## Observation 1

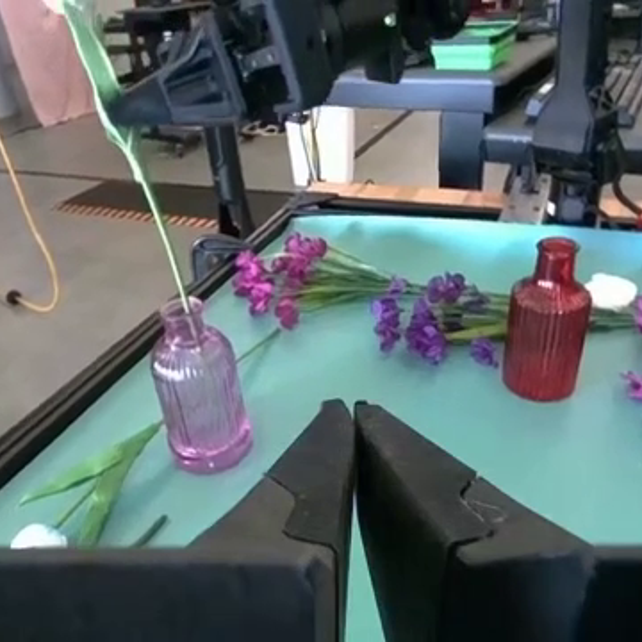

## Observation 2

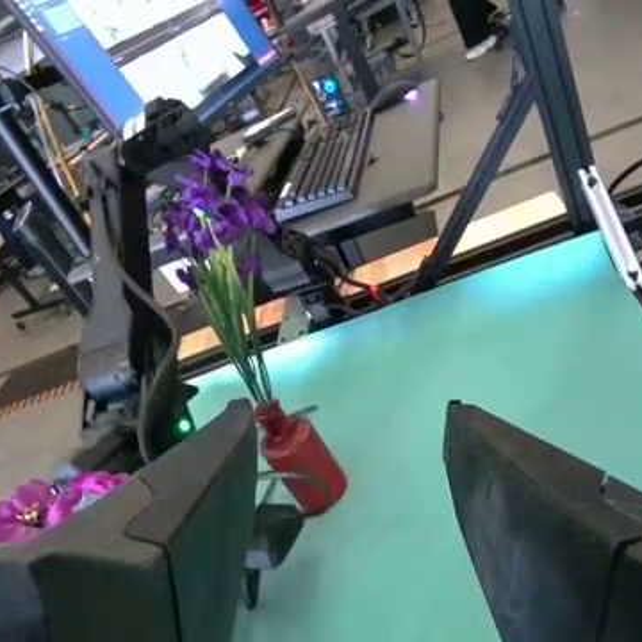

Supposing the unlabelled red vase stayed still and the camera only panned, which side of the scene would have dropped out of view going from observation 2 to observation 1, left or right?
right
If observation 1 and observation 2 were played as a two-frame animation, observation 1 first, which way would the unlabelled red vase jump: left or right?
left
